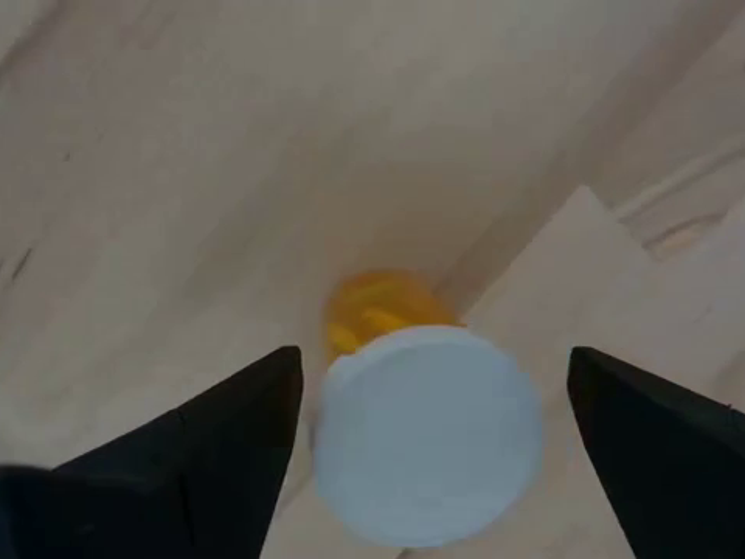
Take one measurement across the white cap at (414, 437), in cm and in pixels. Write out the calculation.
Physical size ~ 4.4 cm
Endpoints: (315, 437), (542, 437)
Apparent size = 542 - 315 = 227 px
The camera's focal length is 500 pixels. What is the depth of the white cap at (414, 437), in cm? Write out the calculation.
Distance from the camera = focal length * physical size / apparent size = 500 * 4.4 / 227 = 9.7 cm
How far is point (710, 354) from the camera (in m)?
0.181
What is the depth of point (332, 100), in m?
0.138
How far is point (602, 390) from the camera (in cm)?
9.1
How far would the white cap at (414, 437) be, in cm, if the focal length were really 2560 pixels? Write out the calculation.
Distance from the camera = focal length * physical size / apparent size = 2560 * 4.4 / 227 = 49.6 cm
